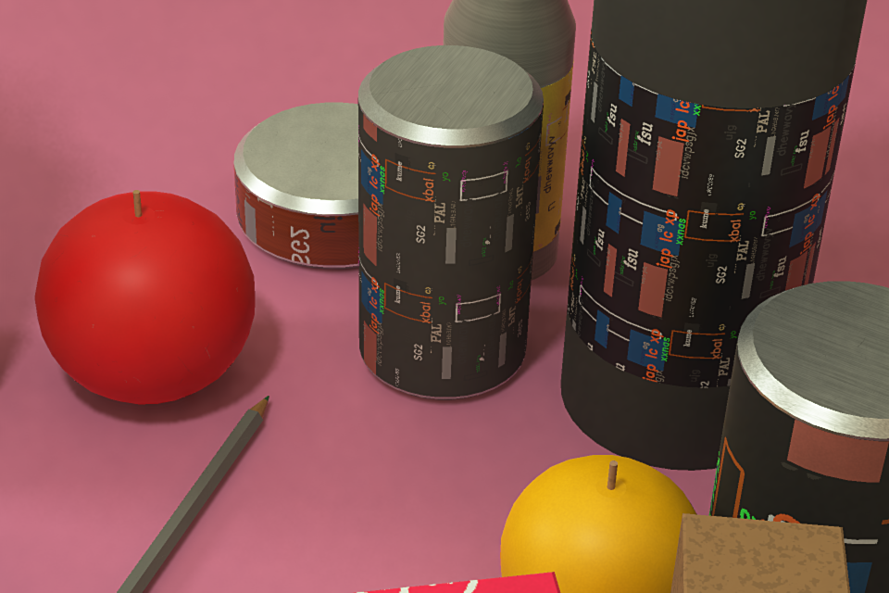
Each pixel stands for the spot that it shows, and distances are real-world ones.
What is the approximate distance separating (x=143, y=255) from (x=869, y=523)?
0.27m

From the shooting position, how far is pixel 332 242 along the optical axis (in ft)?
2.39

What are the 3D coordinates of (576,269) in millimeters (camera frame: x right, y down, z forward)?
(48, -10, 636)

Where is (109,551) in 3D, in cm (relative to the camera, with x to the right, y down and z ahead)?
(-11.5, 8.8, 60.8)

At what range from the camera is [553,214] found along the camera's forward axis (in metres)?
0.73

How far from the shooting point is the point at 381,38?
2.948ft

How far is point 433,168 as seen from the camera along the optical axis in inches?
23.92

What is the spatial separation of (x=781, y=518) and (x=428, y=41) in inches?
16.78

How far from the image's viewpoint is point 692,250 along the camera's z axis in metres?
0.59

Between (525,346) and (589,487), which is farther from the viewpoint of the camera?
(525,346)

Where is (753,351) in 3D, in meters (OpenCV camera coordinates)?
(0.093, 0.017, 0.531)

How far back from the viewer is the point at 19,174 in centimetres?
79.1

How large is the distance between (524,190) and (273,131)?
0.17m

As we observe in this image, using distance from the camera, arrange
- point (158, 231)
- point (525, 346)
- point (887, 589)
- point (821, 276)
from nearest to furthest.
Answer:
point (887, 589) → point (158, 231) → point (525, 346) → point (821, 276)

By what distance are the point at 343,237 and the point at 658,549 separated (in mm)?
237

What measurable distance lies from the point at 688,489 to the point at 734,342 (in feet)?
0.20

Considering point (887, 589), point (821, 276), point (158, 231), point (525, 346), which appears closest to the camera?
point (887, 589)

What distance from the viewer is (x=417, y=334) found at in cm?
65.3

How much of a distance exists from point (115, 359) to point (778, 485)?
0.24 meters

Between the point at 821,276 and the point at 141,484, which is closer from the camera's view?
the point at 141,484

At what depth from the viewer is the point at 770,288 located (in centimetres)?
60.4

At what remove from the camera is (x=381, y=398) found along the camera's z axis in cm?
67.6
